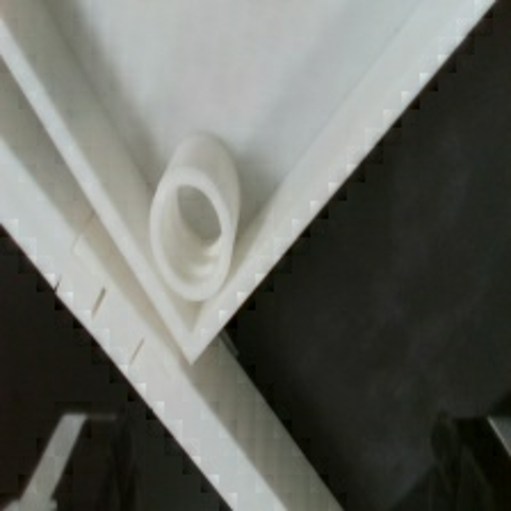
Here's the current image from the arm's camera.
**Question:** To pick up the round socket, how wide is it across?
**Answer:** 3.3 centimetres

